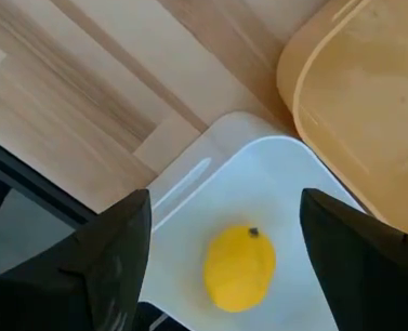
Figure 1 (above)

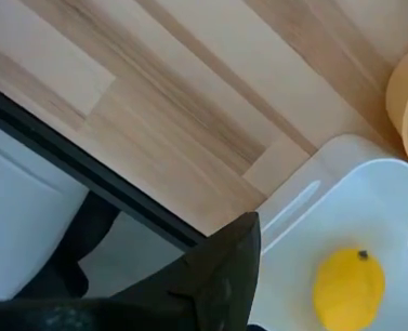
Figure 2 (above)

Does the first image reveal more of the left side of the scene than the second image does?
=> no
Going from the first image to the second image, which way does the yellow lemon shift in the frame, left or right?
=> right
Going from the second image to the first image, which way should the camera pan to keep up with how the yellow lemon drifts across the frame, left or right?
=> left
